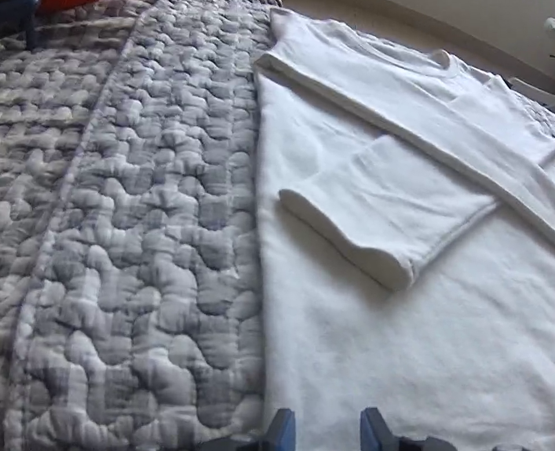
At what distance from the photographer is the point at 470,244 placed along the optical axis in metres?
0.265

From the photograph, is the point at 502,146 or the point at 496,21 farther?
the point at 496,21

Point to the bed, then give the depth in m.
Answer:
(70, 232), 0.208 m

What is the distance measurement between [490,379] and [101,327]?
0.638 ft

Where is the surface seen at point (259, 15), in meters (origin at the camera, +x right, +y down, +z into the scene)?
(-0.025, -0.234, 0.440)

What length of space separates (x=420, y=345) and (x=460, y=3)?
2320mm

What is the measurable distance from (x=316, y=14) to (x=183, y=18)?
161.6cm

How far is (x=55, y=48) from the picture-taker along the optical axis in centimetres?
36.2

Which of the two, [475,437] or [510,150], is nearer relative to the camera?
[475,437]

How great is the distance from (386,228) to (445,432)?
4.63 inches

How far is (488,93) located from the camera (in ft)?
1.508

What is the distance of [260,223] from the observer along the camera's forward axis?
0.223m

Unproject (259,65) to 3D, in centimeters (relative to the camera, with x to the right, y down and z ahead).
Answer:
(-1.7, -13.5, 34.5)

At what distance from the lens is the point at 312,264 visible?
0.214 meters

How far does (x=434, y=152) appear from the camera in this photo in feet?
1.039

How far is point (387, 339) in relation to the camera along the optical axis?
198 millimetres

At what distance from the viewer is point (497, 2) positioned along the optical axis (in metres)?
1.880

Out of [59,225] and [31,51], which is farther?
[31,51]
